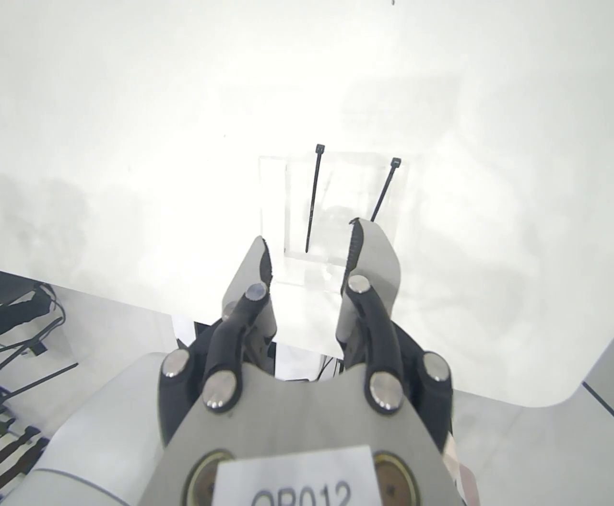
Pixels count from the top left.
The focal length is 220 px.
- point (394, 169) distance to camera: 12.3 centimetres.
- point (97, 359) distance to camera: 159.7 centimetres.
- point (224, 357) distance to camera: 6.2 centimetres.
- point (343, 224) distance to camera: 18.5 centimetres.
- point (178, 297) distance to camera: 26.7 centimetres.
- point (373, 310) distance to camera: 7.3 centimetres.
